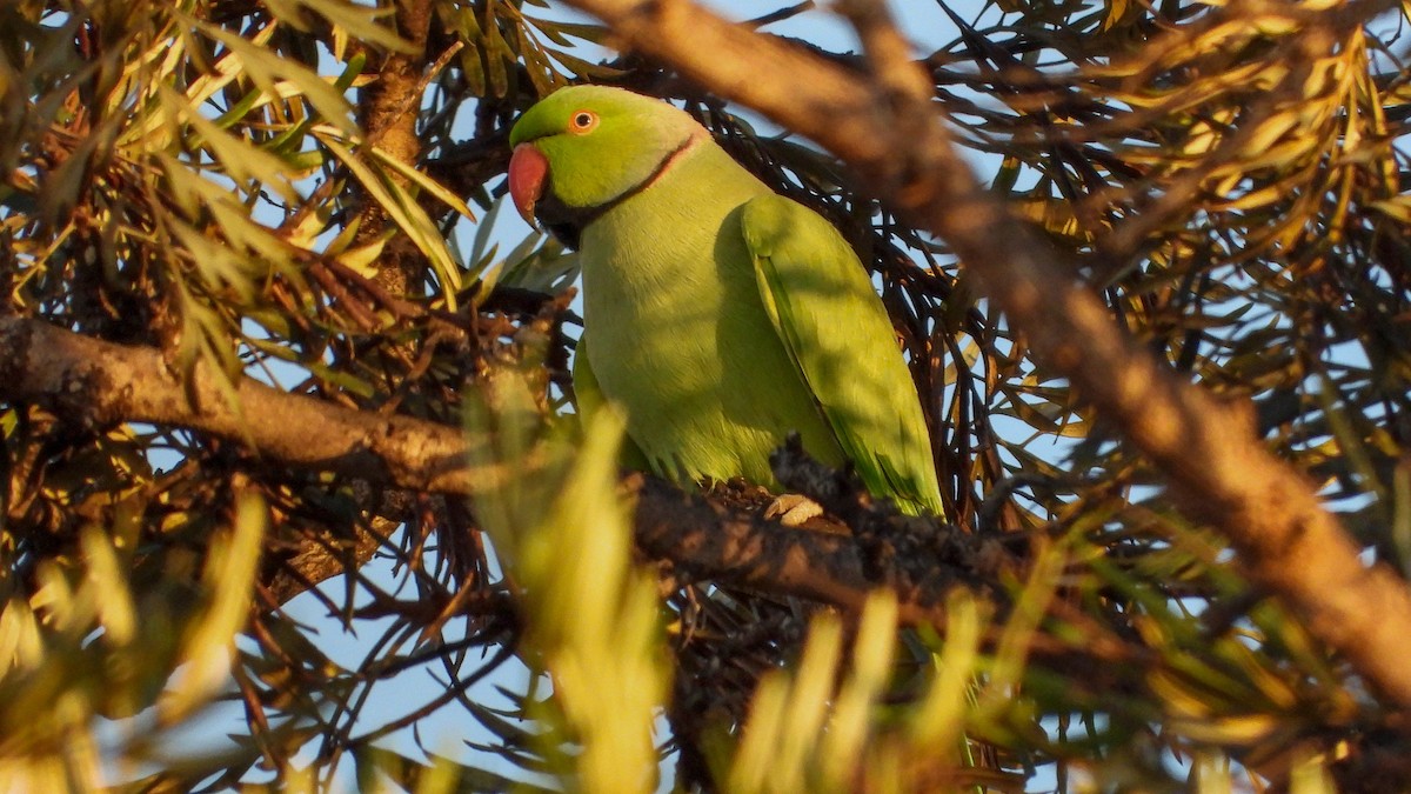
Operator: narrower than 10 centimeters, the bird perched on branch?
Robot: Yes
